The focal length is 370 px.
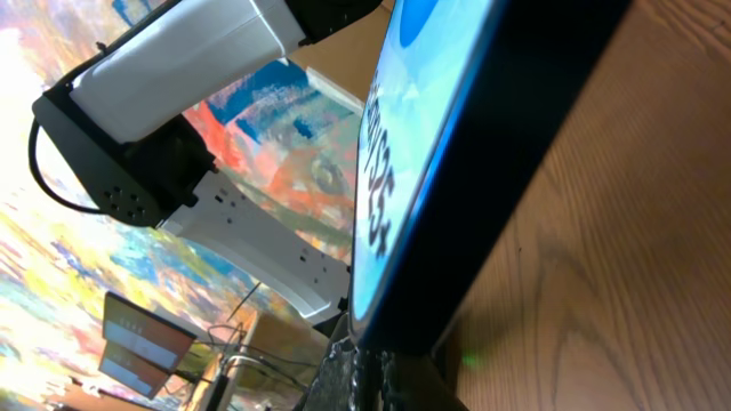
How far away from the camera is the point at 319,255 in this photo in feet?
1.347

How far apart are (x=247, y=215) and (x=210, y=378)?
171.2 centimetres

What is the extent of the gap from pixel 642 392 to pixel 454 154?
1.073 ft

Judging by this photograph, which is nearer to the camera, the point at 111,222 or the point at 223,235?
the point at 223,235

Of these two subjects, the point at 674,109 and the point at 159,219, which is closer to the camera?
the point at 159,219

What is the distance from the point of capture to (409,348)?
6.8 centimetres

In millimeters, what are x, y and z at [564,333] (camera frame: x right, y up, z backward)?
(187, -120, -340)

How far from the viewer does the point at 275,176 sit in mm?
1087

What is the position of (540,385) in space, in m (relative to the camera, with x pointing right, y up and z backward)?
(0.163, -0.165, -0.335)

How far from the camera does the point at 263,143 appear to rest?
1.016 m

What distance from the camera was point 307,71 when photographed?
2.785ft

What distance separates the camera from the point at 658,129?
364mm

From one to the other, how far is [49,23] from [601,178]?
1.194 meters

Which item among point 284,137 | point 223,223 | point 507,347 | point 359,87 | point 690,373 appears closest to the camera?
point 690,373

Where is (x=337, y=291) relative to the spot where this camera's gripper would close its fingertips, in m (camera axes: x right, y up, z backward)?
(-0.027, -0.062, -0.313)

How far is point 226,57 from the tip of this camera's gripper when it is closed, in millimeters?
215

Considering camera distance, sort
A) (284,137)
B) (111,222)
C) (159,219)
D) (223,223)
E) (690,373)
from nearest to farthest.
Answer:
(690,373)
(159,219)
(223,223)
(284,137)
(111,222)

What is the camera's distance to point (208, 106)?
3.170 feet

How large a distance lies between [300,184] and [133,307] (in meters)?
0.822

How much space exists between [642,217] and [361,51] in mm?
634

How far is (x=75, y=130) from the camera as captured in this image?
0.266m

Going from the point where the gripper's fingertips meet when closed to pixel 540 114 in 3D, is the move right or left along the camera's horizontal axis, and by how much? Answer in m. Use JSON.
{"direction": "right", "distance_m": 0.018}

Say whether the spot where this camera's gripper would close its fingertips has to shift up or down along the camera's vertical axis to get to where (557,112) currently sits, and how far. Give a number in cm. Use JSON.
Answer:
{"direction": "up", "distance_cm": 4.4}

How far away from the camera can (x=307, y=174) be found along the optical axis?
1.062m

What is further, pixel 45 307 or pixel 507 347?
pixel 45 307

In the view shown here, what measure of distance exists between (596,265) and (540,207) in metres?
0.118

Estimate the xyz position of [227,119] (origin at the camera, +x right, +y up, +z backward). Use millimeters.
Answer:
(-356, 224, -980)
